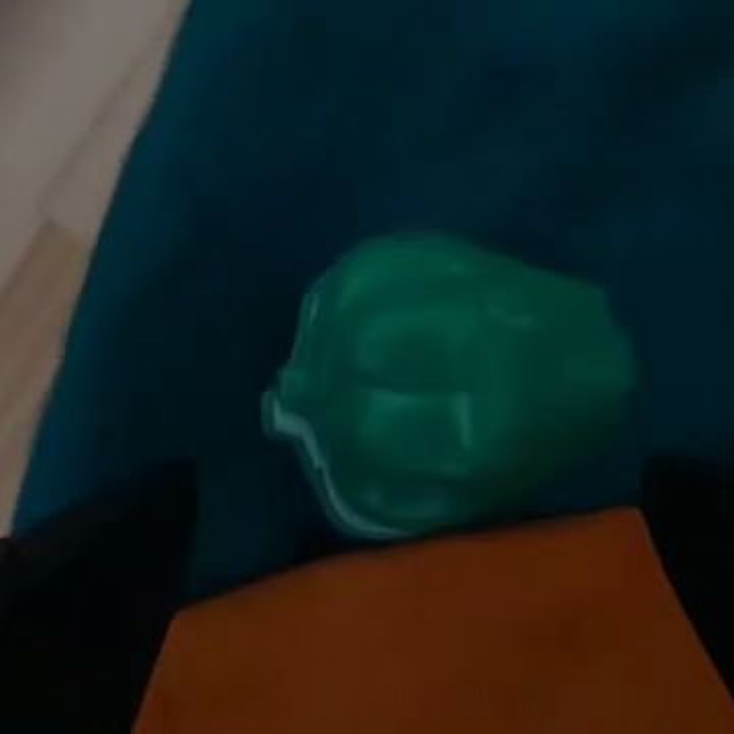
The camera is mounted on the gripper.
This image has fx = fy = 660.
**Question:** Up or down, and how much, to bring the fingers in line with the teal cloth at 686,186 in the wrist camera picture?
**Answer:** Just 5 centimeters up.

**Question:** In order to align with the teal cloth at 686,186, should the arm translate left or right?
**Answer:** My answer: right.

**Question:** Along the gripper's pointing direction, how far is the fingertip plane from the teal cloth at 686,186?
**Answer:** Roughly 3 centimeters ahead of the tips.

